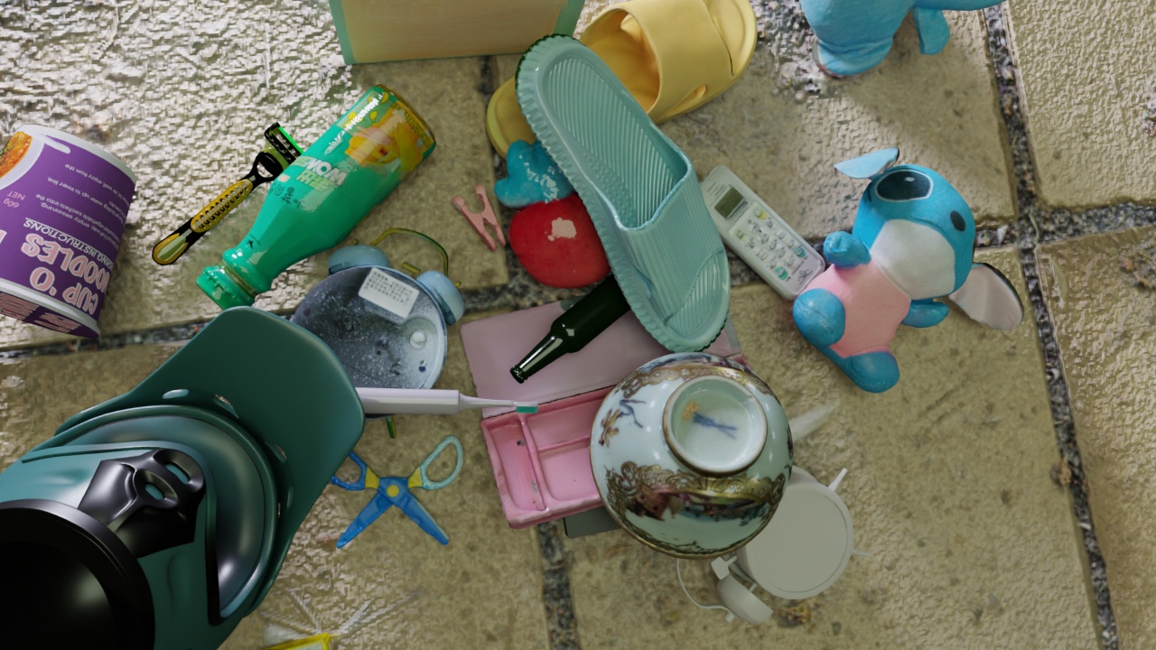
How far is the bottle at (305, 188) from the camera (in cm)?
64.5
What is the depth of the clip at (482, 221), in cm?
69.2
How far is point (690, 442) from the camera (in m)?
0.563
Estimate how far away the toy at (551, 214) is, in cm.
67.5
